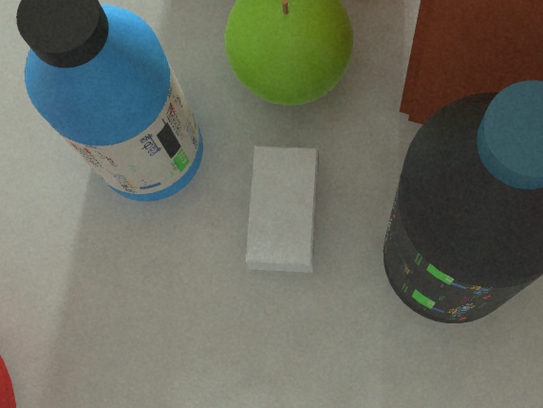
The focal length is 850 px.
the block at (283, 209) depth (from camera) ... 417 millimetres
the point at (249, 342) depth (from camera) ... 425 millimetres
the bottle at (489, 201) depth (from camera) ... 268 millimetres
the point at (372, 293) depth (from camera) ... 426 millimetres
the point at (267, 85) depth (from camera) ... 414 millimetres
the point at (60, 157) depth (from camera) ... 457 millimetres
